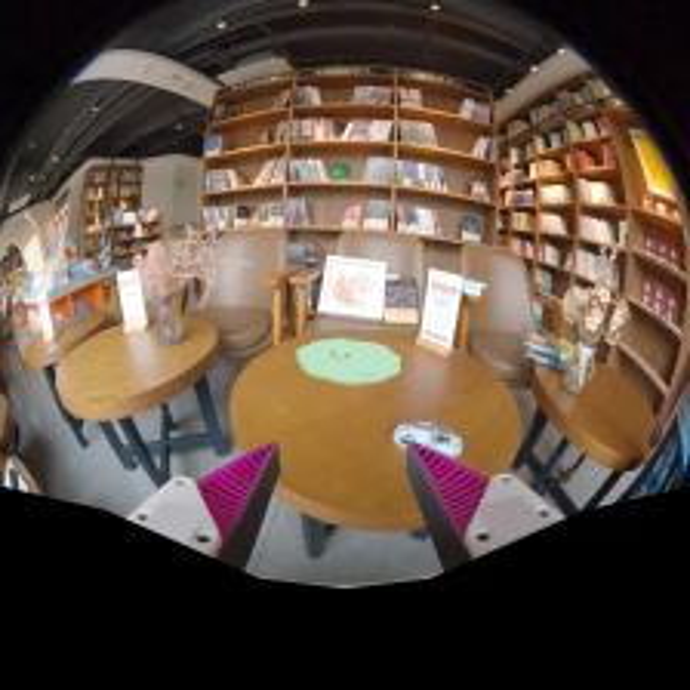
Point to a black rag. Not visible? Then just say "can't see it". can't see it
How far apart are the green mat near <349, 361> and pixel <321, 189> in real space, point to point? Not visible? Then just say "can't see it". roughly 211 cm
